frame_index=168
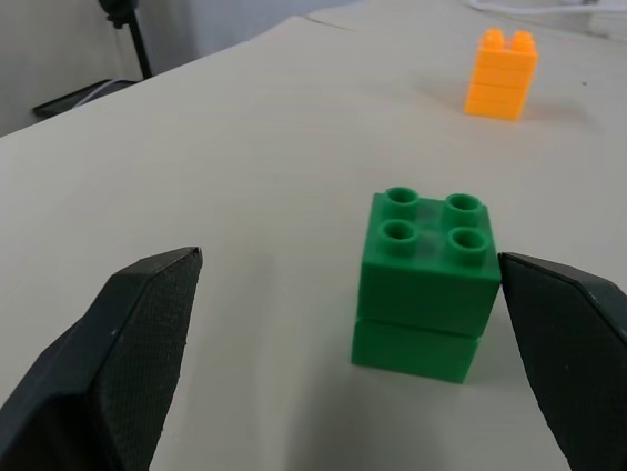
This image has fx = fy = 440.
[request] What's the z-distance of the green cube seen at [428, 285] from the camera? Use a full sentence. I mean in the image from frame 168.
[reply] From the lens, the green cube seen at [428, 285] is about 9.7 cm away.
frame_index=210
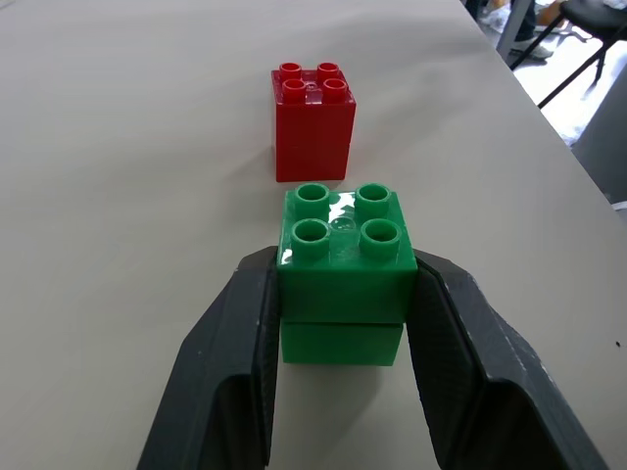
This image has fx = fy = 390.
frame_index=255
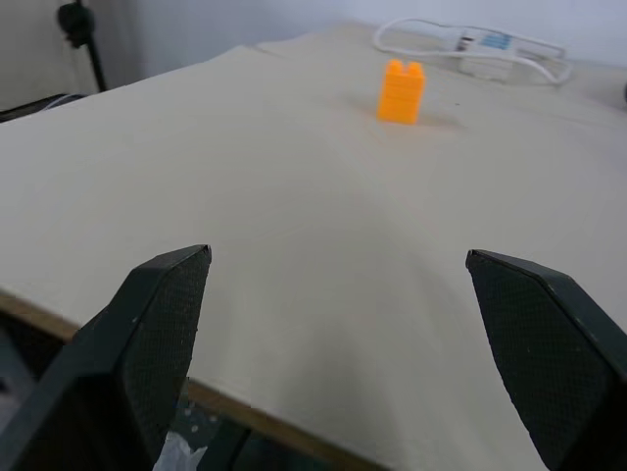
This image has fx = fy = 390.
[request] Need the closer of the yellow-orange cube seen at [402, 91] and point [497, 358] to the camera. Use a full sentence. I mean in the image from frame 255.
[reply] In the depth comparison of the yellow-orange cube seen at [402, 91] and point [497, 358], the closer one is point [497, 358].
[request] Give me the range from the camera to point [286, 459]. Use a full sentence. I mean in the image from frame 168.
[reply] Point [286, 459] sits 9.7 cm from the camera.
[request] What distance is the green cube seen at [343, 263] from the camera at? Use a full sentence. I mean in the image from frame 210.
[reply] The green cube seen at [343, 263] is at a depth of 8.6 cm.
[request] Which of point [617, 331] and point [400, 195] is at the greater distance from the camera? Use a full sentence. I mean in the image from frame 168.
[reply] Seen from the camera, of point [617, 331] and point [400, 195] the further one is point [400, 195].
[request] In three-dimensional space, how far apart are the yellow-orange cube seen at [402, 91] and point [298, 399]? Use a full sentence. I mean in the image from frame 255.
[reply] The actual distance between the yellow-orange cube seen at [402, 91] and point [298, 399] is close to 25.5 cm.
